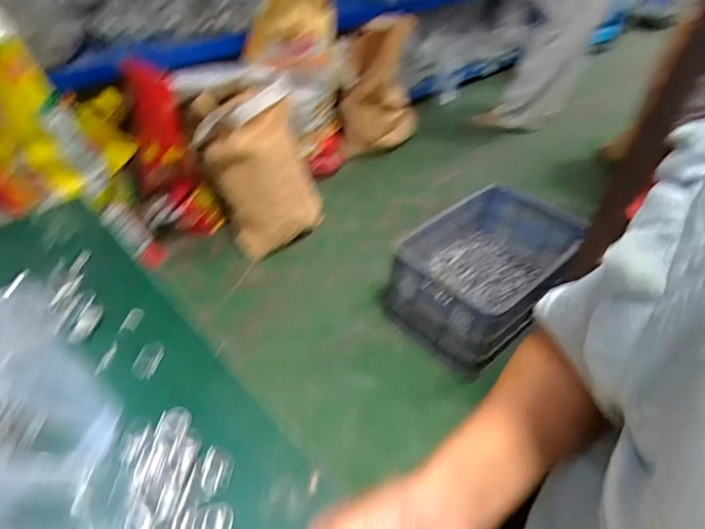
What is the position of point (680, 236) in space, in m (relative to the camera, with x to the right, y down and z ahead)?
(0.144, -0.012, 0.201)

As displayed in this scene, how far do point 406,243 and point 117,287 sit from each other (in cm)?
86.5

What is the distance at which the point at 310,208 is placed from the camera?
1.777m

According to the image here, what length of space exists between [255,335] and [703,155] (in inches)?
48.18

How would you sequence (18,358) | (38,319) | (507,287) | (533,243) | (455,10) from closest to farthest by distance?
(18,358)
(38,319)
(507,287)
(533,243)
(455,10)

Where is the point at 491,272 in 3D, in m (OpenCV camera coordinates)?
(0.425, 0.025, 1.383)

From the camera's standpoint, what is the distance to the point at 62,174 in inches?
50.55

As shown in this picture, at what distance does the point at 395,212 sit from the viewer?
6.386 ft

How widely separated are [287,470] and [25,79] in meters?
1.270

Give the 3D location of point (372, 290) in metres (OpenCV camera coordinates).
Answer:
(0.064, 0.086, 1.457)

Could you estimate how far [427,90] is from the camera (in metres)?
2.759

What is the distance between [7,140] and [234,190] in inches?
25.01

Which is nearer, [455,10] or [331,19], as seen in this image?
[331,19]

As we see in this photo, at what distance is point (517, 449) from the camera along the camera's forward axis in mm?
294

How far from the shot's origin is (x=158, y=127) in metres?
1.627

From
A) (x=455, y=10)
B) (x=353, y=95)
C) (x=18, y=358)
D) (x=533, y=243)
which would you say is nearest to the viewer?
(x=18, y=358)

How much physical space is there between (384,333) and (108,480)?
3.658ft

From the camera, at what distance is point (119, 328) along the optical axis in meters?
0.413

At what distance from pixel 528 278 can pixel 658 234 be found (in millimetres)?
1234

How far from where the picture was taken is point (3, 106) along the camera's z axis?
1.107 meters

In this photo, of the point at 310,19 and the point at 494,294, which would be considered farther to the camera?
the point at 310,19

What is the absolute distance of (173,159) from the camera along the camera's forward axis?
1472 mm

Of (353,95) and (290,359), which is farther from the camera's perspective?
(353,95)
